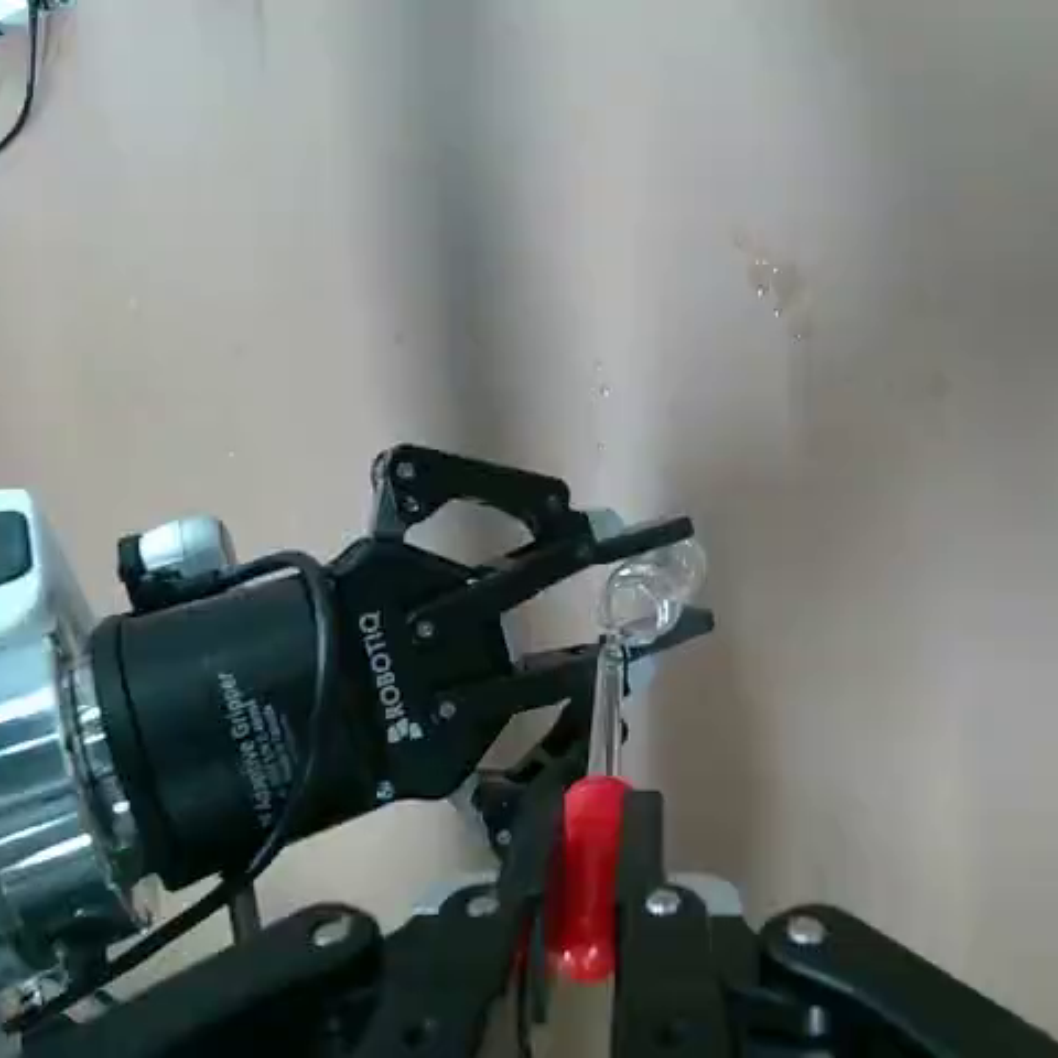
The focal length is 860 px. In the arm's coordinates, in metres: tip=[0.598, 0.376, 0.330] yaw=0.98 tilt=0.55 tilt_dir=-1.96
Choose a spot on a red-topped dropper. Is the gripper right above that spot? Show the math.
Red-topped dropper: pixel (587, 891)
Where the gripper would land: (962, 513)
Offset right in the image ≈ 0.012 m, ignoring height (the point only appears left of the landing spot because of the viewpoint)
Offset up in the image ≈ 0.006 m, ignoring height (the point only appears below the landing spot because of the viewpoint)
Image right, in the arm's axes = (cos(yaw), sin(yaw)) = (cos(0.98), sin(0.98)) = (0.557, 0.830)
Image up, in the arm's axes = (-sin(yaw), cos(yaw)) = (-0.830, 0.557)
Move = offset right · image right + offset up · image up = 0.012 · (0.557, 0.830) + 0.006 · (-0.830, 0.557) = (0.002, 0.013) m
New position = tip + move = (0.598, 0.376) + (0.002, 0.013) = (0.600, 0.389) m
Length of the move = √(0.002² + 0.013²) = 0.013 m
Lined up (within 0.02 m)? 0.013 < 0.02, so yes
